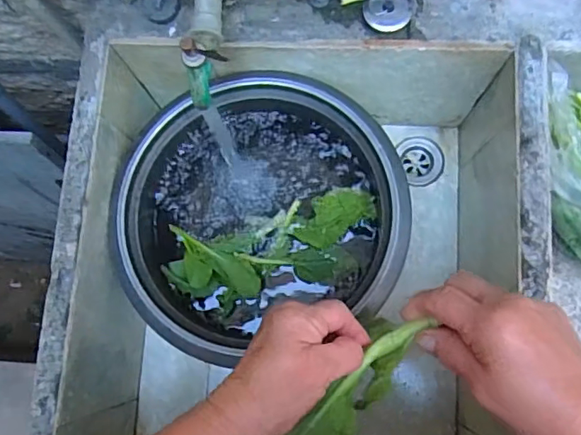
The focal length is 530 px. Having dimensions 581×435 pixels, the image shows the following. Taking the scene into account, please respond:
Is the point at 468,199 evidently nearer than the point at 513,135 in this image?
No

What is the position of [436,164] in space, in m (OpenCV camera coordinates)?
(0.187, -0.068, 0.688)

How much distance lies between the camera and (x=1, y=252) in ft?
4.430

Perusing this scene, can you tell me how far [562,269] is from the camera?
54.8 cm

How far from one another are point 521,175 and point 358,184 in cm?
17.4

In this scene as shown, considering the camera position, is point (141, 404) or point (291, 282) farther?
point (141, 404)

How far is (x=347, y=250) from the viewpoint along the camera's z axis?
1.942 ft

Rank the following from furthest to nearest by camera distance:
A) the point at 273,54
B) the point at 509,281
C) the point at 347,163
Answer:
1. the point at 347,163
2. the point at 273,54
3. the point at 509,281

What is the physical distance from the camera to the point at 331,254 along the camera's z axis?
1.943 feet

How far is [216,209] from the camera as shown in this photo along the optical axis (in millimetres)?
608

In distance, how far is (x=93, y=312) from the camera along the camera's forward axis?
533mm

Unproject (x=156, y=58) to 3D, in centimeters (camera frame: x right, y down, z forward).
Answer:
(-14.6, -17.3, 57.4)

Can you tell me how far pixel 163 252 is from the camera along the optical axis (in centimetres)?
60.2

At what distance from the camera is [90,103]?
530 mm

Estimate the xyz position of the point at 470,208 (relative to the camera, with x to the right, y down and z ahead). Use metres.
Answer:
(0.212, -0.011, 0.638)

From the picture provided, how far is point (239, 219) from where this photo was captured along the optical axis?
1.983 feet

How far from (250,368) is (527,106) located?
0.349 meters

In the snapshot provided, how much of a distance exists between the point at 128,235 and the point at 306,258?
7.60 inches

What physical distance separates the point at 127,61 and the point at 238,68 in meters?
0.125

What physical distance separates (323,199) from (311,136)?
7.4 centimetres

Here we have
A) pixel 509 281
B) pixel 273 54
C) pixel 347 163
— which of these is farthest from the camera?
pixel 347 163

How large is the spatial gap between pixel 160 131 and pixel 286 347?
0.318 m
